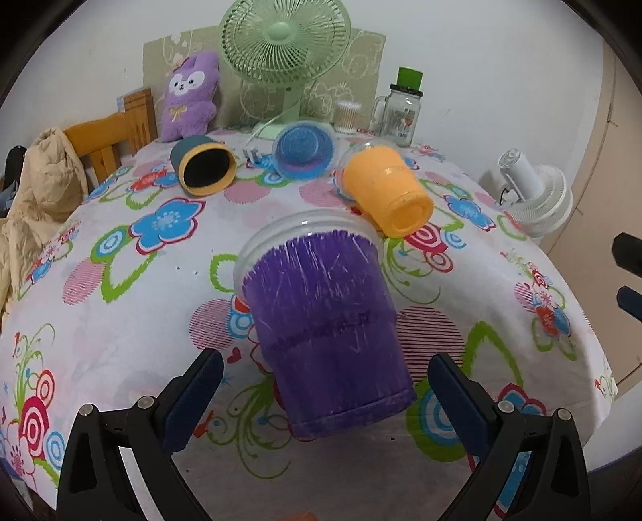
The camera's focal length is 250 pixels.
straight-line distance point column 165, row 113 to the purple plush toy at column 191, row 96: 7.1 cm
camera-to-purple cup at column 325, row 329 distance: 8.2 cm
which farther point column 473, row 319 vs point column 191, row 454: point column 473, row 319
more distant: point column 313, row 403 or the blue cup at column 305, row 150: the blue cup at column 305, row 150
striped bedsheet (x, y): not in the image
